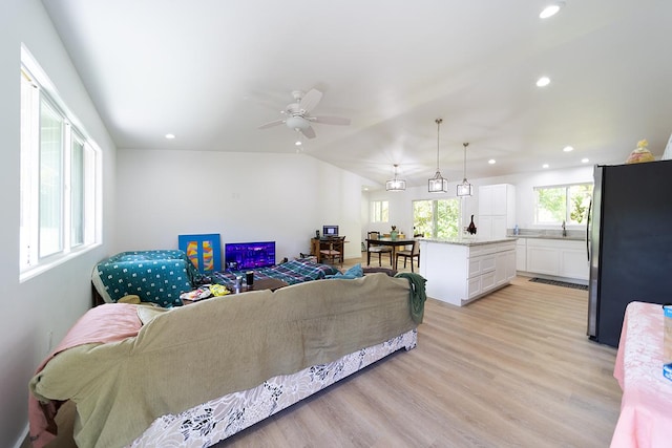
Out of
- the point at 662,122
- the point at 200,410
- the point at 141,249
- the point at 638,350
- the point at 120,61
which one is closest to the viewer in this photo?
the point at 638,350

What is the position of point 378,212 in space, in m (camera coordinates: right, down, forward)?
(1.67, -0.45, 9.95)

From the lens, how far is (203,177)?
17.5 ft

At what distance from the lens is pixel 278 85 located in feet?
9.53

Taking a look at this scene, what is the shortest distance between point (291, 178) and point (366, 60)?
13.3 ft

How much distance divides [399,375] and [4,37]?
3197 millimetres

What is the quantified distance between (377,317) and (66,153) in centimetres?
330

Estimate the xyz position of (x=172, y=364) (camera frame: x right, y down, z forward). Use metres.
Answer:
(-0.82, 0.71, 1.27)

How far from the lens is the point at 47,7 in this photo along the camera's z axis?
5.54 ft

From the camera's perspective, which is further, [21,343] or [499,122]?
[499,122]

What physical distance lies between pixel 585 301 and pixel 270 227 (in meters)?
5.94

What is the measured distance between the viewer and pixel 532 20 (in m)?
2.11

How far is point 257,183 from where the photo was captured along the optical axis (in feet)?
19.3

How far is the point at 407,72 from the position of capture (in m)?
2.78

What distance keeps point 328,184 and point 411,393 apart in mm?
5762

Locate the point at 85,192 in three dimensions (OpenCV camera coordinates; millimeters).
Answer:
(-3203, -403, 3250)

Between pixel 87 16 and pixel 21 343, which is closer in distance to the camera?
pixel 21 343

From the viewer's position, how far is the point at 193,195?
17.3ft

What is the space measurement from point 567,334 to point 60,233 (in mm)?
5320

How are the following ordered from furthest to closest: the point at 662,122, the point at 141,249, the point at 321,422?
the point at 141,249 → the point at 662,122 → the point at 321,422

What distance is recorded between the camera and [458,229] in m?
7.23

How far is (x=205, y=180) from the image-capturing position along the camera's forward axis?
5.36 metres
